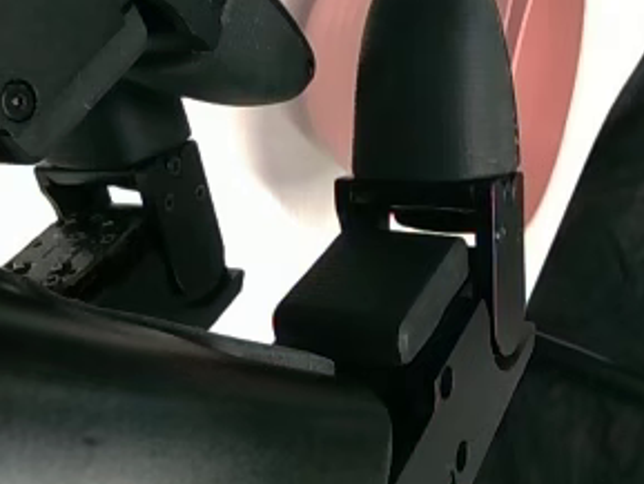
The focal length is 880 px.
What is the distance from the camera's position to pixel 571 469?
2.721 feet

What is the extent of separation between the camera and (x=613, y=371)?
816 millimetres

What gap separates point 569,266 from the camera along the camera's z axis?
875 millimetres

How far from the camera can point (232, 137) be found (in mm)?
330

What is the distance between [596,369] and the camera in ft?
2.704

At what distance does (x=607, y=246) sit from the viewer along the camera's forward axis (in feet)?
2.819

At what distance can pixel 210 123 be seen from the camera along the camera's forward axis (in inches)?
12.51

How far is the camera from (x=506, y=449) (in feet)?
2.826

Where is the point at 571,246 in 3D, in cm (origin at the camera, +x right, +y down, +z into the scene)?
(25.3, 0.5, 87.4)

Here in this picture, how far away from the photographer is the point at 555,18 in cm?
35.5

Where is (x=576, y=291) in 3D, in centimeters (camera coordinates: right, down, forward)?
(25.6, 5.0, 87.0)

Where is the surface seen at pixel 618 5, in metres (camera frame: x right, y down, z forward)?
(0.215, -0.172, 0.615)
